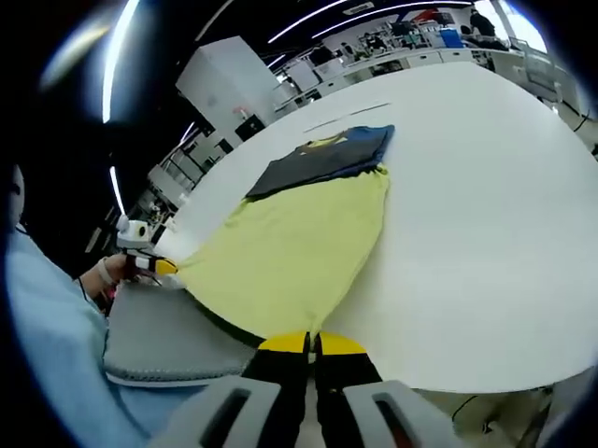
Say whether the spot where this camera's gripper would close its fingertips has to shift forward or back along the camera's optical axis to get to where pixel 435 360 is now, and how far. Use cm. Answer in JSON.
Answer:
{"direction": "back", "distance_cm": 3.3}

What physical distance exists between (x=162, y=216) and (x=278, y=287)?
18.342 ft

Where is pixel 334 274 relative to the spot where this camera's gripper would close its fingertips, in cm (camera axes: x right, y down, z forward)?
(1.1, -2.4, 4.4)

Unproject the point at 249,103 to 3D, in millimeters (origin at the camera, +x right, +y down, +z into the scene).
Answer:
(-870, -1957, 2232)

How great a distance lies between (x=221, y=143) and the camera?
307.2 centimetres

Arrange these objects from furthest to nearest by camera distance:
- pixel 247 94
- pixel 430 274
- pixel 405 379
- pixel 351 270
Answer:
pixel 247 94 > pixel 351 270 > pixel 430 274 > pixel 405 379

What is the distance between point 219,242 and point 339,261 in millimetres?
273

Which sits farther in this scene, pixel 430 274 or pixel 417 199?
pixel 417 199

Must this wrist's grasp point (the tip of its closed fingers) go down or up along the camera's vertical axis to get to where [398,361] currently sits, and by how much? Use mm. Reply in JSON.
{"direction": "down", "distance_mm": 32}

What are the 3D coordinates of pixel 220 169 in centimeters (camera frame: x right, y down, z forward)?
(-60.9, -48.1, 119.4)

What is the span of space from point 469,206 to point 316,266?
166 mm

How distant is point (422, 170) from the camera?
0.205 meters

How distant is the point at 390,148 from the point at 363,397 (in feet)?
1.028

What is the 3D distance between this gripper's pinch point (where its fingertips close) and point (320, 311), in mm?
23

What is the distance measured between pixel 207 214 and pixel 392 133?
62.1 centimetres

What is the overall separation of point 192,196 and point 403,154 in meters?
1.540

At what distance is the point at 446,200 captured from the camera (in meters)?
0.163

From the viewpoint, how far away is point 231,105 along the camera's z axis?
2303 mm

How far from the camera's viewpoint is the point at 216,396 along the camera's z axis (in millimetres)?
44

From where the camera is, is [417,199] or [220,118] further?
[220,118]

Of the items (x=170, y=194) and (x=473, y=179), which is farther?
(x=170, y=194)

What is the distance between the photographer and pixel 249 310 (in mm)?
189

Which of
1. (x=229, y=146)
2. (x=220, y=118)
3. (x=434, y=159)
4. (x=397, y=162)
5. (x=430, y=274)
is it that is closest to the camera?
(x=430, y=274)

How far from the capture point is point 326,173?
295mm

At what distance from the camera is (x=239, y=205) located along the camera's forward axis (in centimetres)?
41.1

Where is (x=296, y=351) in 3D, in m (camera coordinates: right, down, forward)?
(-0.006, 0.054, 0.084)

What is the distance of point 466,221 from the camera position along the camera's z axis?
13.7 cm
